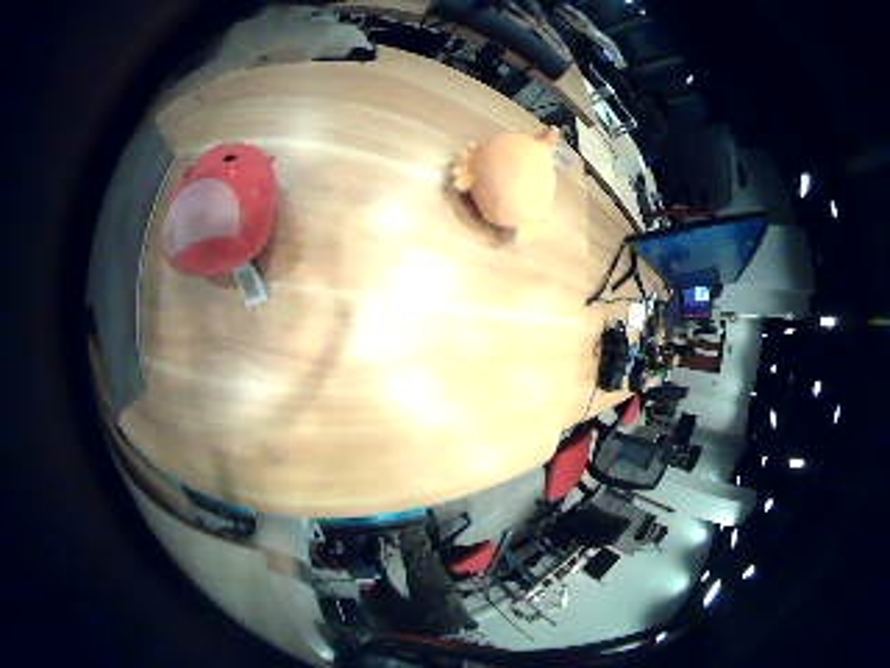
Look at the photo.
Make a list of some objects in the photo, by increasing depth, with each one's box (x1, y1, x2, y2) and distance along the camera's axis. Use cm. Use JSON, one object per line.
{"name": "orange plush toy", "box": [451, 128, 559, 234], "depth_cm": 19.9}
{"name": "red chair", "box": [545, 429, 598, 501], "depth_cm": 88.7}
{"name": "red chair", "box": [617, 392, 642, 426], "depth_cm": 143.2}

